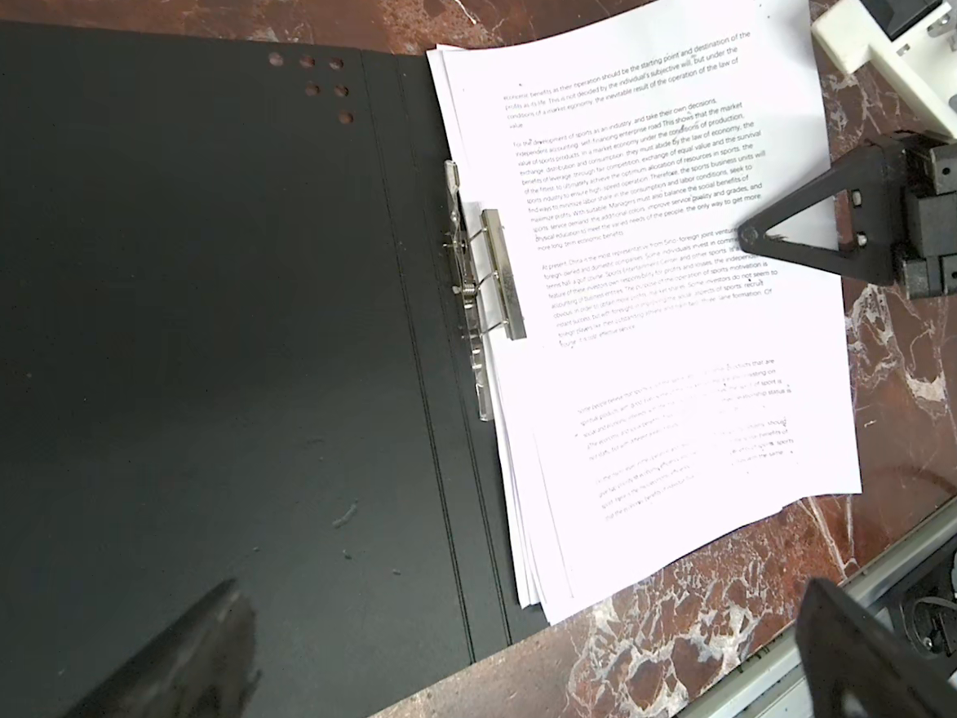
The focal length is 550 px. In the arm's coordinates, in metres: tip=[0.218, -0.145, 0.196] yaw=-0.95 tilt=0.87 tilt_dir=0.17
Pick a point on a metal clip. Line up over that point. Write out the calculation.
Metal clip: pixel (483, 284)
Spot straight below the gripper: (334, 527)
Gap right in the picture ≈ 0.066 m
Gap up in the picture ≈ 0.115 m
Picture right, in the arm's axes = (cos(yaw), sin(yaw)) = (cos(-0.95), sin(-0.95)) = (0.582, -0.813)
Picture up, in the arm's axes = (-sin(yaw), cos(yaw)) = (0.813, 0.582)
Move = gap right × picture right + gap up × picture up = 0.066 × (0.582, -0.813) + 0.115 × (0.813, 0.582) = (0.132, 0.013) m
Target = tip + move = (0.218, -0.145) + (0.132, 0.013) = (0.350, -0.132) m
Length of the move = √(0.132² + 0.013²) = 0.133 m
Lined up to begin with (within 0.02 m)? 0.133 ≥ 0.02, so no
